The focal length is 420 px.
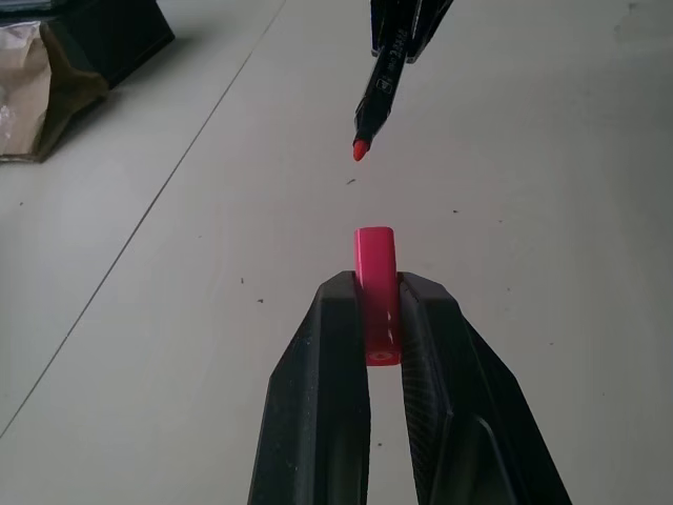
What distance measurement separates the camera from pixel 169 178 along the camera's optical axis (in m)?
0.295

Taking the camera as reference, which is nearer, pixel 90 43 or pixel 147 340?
pixel 147 340

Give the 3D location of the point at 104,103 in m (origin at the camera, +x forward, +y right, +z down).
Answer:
(0.396, -0.224, -0.145)

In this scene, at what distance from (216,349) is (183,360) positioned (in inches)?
0.65

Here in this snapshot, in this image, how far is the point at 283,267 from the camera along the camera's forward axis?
8.58 inches

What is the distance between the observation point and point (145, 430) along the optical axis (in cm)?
17.7

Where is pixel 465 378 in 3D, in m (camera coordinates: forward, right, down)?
(0.064, 0.020, 0.019)

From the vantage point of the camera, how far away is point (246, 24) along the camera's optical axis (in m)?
0.453

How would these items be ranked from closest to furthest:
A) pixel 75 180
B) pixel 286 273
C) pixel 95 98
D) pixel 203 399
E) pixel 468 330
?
pixel 468 330, pixel 203 399, pixel 286 273, pixel 75 180, pixel 95 98

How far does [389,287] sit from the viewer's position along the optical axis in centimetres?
9.2

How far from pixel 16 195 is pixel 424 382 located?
37.7 centimetres

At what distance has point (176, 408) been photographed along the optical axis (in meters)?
0.180

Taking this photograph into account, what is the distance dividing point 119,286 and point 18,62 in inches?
10.54

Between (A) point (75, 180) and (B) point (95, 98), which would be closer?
(A) point (75, 180)

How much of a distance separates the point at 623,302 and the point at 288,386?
160 millimetres

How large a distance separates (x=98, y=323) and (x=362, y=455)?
0.209 m

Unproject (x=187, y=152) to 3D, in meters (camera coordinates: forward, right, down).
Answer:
(0.310, -0.112, -0.076)

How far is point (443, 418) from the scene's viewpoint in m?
0.060

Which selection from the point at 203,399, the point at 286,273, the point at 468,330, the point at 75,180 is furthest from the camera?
the point at 75,180

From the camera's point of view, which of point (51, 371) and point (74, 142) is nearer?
point (51, 371)

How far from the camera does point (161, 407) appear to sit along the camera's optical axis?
18.2cm

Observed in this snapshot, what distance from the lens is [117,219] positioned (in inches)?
10.86
